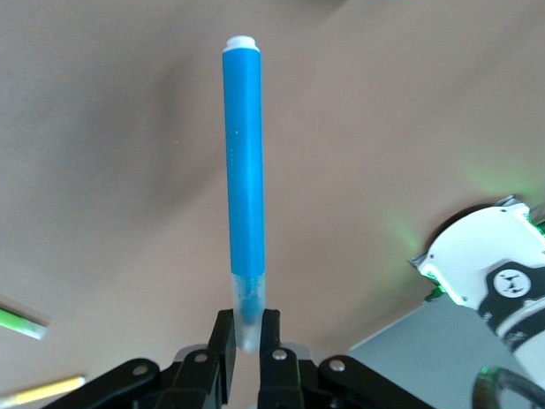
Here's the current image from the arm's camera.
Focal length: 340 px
| the blue marker seen at x=246, y=176 distance from lens (cm) | 13.3 |
| camera depth of point x=136, y=335 (cm) | 51.4 |
| distance camera to point x=459, y=275 (cm) | 50.1 |
| point x=100, y=228 camera depth (cm) | 36.0 |
| camera proximity point x=412, y=396 vs point x=236, y=56 | point x=412, y=396 |
